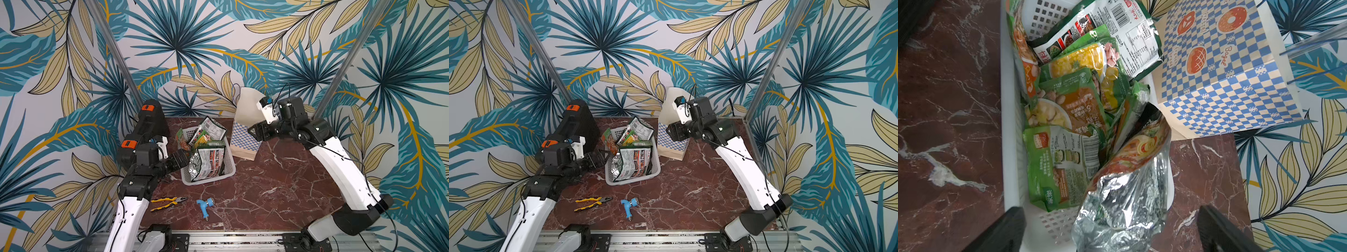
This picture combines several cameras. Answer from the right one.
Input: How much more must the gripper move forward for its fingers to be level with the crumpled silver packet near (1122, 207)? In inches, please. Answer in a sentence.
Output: Along where the gripper points, the separation between its tips and the crumpled silver packet near (1122, 207) is 1.7 inches.
